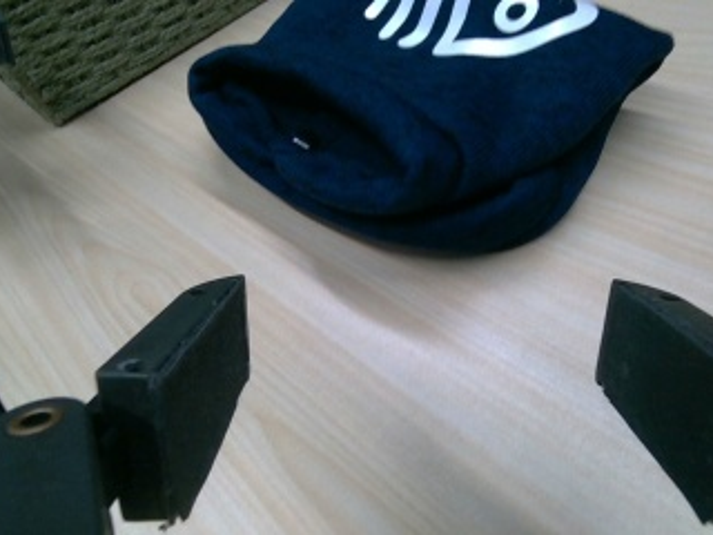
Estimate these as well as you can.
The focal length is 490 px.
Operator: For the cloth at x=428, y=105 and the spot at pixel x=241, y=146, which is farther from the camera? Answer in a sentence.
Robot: Of the cloth at x=428, y=105 and the spot at pixel x=241, y=146, the one with the larger depth is the spot at pixel x=241, y=146.
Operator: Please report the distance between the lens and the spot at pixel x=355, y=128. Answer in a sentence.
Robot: The spot at pixel x=355, y=128 has a depth from the camera of 8.2 inches.
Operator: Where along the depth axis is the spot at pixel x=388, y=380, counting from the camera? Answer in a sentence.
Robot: From the viewpoint of this photo, the spot at pixel x=388, y=380 is 6.9 inches away.
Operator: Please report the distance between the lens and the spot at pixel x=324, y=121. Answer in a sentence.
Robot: The z-distance from the camera to the spot at pixel x=324, y=121 is 8.8 inches.
